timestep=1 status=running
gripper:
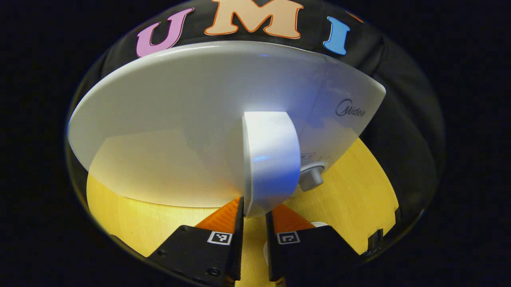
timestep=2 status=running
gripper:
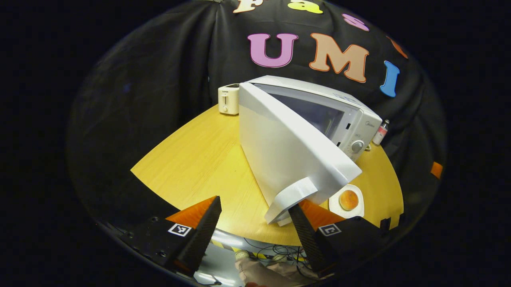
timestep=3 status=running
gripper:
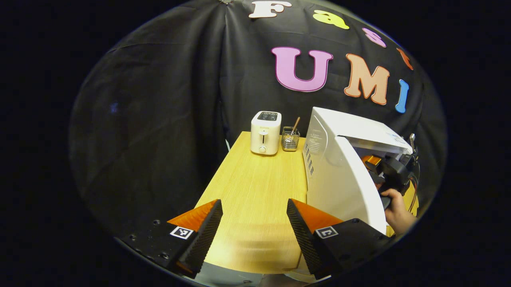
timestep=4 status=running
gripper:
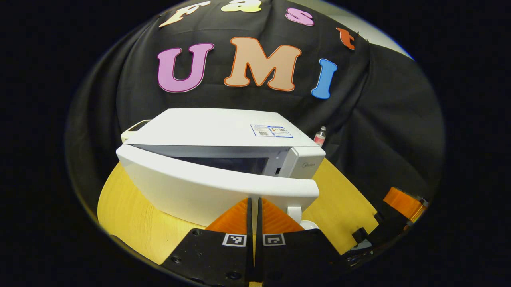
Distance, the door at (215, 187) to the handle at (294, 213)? about 11.1 cm
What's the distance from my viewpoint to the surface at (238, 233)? about 7.4 cm
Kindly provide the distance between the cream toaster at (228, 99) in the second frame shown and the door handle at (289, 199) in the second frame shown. about 60.2 cm
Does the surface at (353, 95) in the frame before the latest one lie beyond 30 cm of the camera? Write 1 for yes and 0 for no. 1
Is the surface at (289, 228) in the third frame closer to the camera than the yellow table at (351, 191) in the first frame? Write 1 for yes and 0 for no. 0
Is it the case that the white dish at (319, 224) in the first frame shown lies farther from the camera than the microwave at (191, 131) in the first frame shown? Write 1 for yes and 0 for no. 1
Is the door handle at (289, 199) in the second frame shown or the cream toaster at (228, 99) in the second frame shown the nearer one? the door handle
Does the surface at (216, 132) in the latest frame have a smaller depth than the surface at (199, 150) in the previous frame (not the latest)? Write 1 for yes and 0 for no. 1
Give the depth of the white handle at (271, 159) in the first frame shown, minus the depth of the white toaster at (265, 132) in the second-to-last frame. -44.1 cm
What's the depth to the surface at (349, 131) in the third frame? about 24.4 cm
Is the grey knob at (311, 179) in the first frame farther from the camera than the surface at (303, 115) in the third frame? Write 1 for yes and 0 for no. 0
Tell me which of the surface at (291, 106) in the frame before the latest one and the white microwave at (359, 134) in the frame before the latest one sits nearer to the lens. the white microwave at (359, 134) in the frame before the latest one
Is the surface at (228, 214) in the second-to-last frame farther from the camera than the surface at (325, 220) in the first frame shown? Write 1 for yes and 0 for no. 1
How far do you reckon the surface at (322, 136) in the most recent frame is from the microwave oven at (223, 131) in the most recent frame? about 52.7 cm
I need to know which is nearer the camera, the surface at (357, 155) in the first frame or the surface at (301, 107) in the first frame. the surface at (301, 107) in the first frame
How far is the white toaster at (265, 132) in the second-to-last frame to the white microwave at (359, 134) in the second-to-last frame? about 33.6 cm
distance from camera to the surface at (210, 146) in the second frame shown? about 45.5 cm
